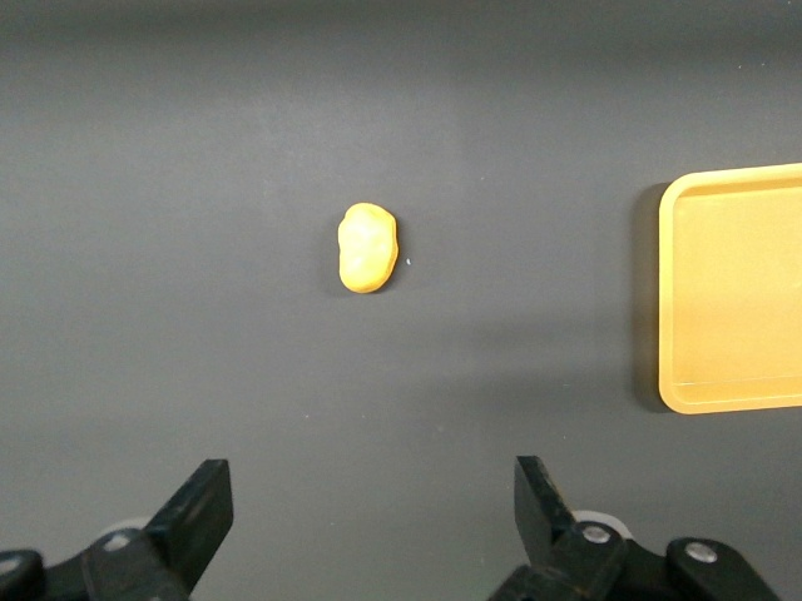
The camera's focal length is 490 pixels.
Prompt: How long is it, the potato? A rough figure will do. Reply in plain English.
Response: Taking its longest dimension, the potato measures about 9 cm.

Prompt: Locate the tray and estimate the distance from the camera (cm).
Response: (733,292), 53 cm

